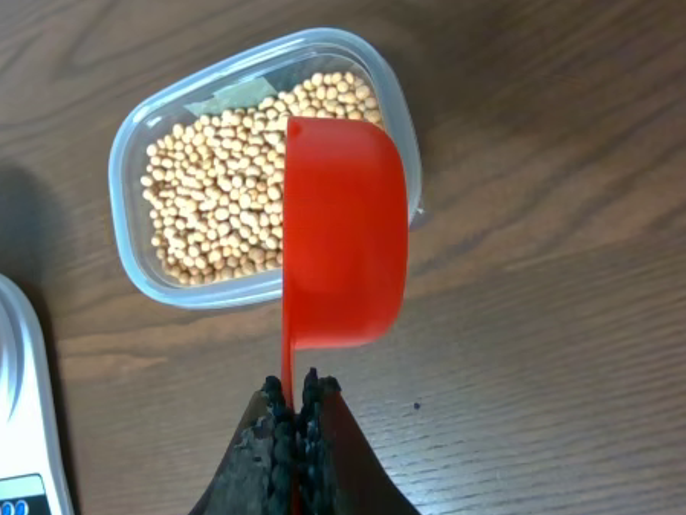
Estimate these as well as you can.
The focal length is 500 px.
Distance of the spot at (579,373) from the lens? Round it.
26 cm.
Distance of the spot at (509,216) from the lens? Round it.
27 cm.
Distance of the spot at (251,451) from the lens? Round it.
7 cm.
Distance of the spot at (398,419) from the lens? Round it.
28 cm.
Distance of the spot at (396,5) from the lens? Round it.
30 cm.
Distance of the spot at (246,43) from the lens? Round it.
32 cm.
